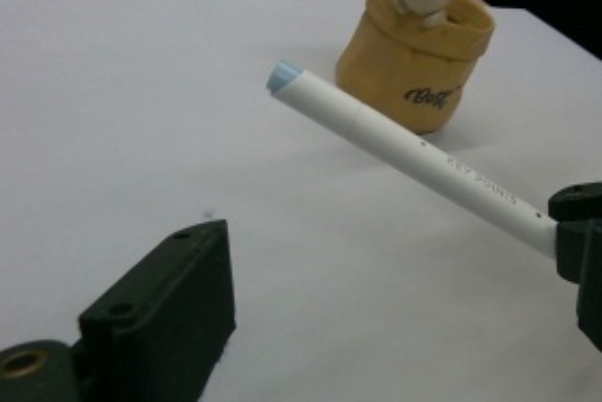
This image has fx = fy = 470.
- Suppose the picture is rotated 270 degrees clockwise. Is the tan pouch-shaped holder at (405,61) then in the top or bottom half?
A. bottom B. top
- B
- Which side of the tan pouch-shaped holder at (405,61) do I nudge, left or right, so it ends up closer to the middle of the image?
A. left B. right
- B
